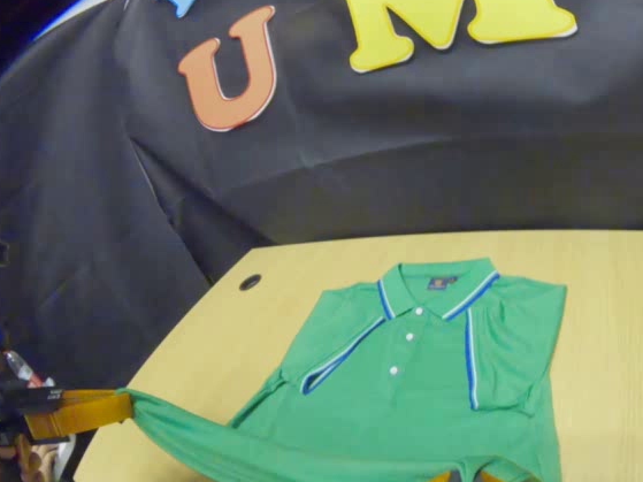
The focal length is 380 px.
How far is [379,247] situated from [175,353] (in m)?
0.46

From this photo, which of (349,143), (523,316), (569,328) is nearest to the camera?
(569,328)

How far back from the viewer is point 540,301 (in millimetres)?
383

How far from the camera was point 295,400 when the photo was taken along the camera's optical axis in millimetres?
405

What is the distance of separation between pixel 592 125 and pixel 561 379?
0.39 metres

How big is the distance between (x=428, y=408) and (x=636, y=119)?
502 mm

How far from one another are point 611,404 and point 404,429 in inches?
8.14

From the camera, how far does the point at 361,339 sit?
0.46m

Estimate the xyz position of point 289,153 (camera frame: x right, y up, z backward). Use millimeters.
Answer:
(-75, 195, -715)

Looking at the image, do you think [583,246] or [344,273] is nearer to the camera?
[583,246]

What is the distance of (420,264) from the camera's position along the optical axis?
56.0 centimetres

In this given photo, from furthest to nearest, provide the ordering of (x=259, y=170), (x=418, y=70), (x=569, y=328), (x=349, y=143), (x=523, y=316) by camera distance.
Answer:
1. (x=259, y=170)
2. (x=349, y=143)
3. (x=418, y=70)
4. (x=523, y=316)
5. (x=569, y=328)

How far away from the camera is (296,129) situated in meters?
0.68

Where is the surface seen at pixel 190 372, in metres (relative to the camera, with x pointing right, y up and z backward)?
(-0.245, -0.230, -0.576)

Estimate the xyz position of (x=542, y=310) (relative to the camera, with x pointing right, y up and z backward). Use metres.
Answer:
(0.259, -0.088, -0.368)

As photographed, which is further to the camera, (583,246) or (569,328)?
(583,246)

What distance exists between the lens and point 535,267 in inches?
17.70

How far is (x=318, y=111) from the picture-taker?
24.98 inches

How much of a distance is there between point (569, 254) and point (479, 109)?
0.28m

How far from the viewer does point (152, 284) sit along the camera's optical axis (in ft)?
2.89

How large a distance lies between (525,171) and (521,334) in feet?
0.96

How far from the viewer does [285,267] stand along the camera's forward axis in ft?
2.52

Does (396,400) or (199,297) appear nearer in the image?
(396,400)
